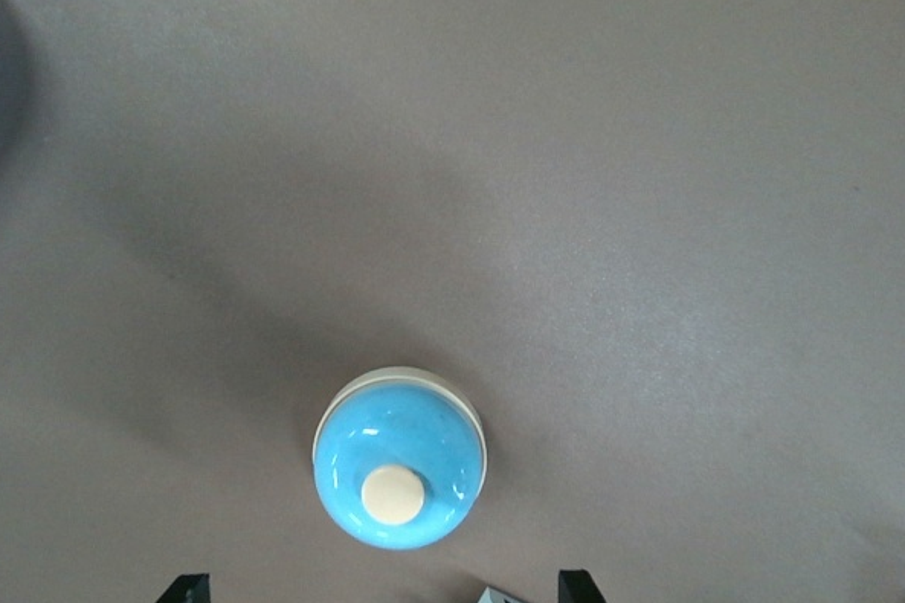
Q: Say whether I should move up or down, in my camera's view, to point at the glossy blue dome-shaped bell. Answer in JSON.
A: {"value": "up"}
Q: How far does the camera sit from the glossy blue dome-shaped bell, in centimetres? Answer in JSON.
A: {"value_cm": 18.7}
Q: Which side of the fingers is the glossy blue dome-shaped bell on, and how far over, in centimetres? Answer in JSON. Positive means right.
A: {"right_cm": 0.4}
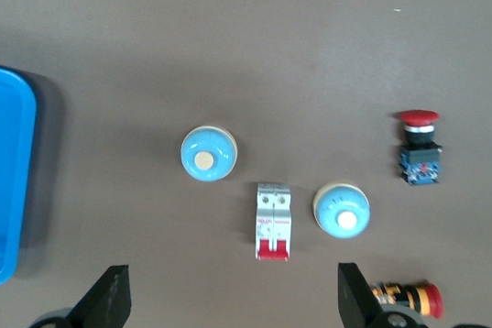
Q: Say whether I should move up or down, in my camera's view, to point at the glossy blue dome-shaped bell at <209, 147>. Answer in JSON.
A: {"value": "up"}
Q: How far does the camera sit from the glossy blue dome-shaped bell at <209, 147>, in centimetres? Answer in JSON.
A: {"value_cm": 37.5}
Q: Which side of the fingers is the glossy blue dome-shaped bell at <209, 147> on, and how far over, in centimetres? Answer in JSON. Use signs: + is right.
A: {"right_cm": -3.7}
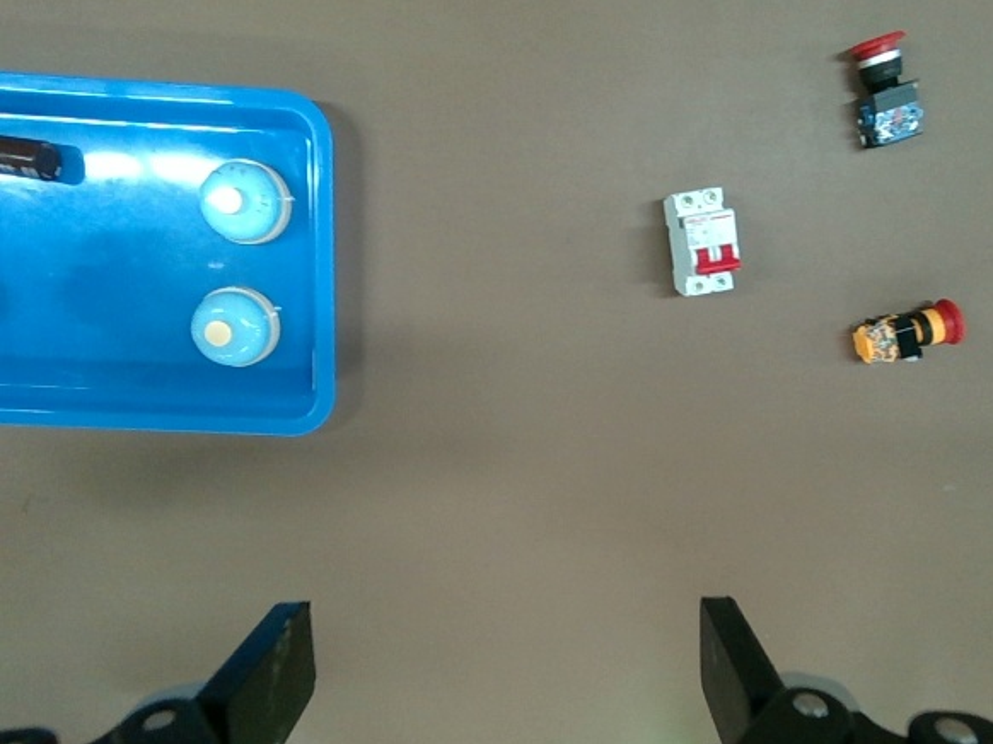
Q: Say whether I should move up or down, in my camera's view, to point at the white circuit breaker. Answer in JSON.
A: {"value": "up"}
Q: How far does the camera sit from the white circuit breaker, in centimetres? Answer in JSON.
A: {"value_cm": 47.2}
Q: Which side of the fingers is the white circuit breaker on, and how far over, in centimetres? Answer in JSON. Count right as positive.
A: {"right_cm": 12.1}
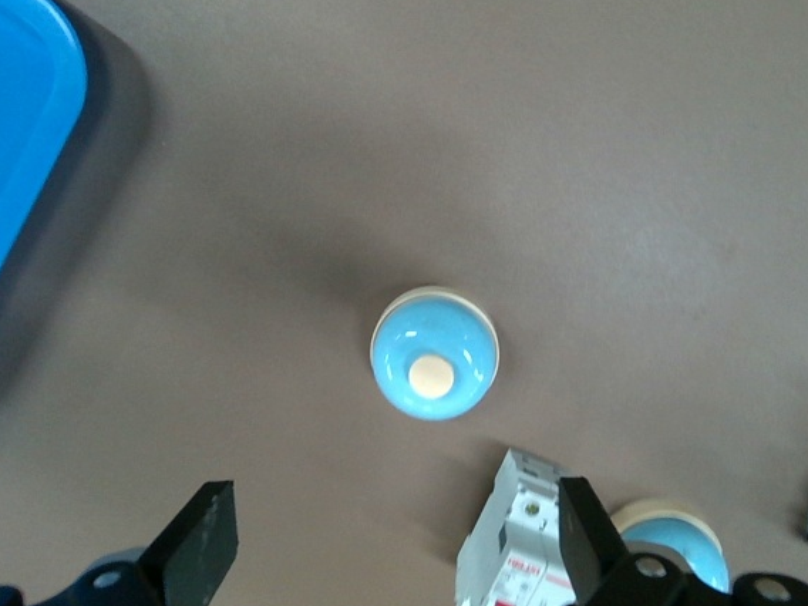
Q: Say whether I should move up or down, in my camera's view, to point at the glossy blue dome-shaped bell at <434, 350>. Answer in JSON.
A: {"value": "up"}
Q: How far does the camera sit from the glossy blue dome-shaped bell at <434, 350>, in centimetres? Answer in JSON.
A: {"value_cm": 24.2}
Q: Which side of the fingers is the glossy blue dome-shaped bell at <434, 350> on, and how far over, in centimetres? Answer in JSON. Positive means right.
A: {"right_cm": 1.2}
